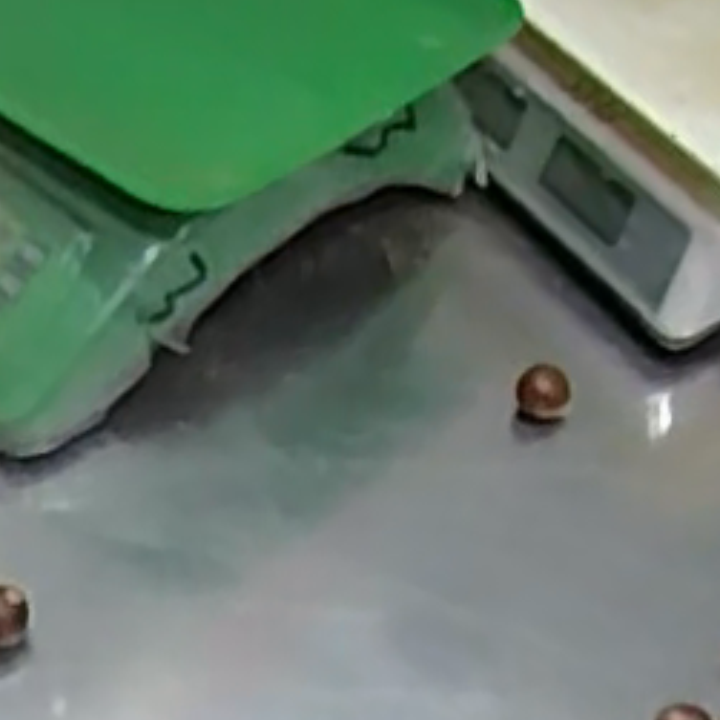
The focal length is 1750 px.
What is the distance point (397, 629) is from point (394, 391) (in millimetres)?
137

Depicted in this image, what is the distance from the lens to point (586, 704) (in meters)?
0.640

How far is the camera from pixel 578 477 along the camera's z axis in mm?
746

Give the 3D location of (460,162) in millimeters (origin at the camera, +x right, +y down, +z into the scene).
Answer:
(48, -95, 846)

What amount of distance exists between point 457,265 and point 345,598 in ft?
0.724

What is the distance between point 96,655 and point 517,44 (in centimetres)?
35.0

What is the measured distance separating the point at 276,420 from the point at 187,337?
5.4 cm

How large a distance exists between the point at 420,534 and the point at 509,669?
0.263 feet

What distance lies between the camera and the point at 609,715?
0.636 m

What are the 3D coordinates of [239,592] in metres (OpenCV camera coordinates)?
(-0.047, 0.091, 0.684)

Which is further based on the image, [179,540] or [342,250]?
[342,250]

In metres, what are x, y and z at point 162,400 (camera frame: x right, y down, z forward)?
(-0.084, 0.017, 0.743)

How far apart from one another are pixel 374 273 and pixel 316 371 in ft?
0.250

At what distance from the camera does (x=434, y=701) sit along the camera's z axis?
25.35 inches

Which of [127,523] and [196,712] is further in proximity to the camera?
[127,523]

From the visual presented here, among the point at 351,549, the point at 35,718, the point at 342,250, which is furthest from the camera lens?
the point at 342,250

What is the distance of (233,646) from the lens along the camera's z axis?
656 mm

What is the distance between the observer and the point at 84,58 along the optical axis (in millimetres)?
764

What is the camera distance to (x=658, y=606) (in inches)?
26.78

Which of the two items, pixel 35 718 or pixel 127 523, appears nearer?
pixel 35 718

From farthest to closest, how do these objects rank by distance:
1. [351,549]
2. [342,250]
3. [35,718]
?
1. [342,250]
2. [351,549]
3. [35,718]

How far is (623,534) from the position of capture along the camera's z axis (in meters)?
0.716

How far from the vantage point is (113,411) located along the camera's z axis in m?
0.731
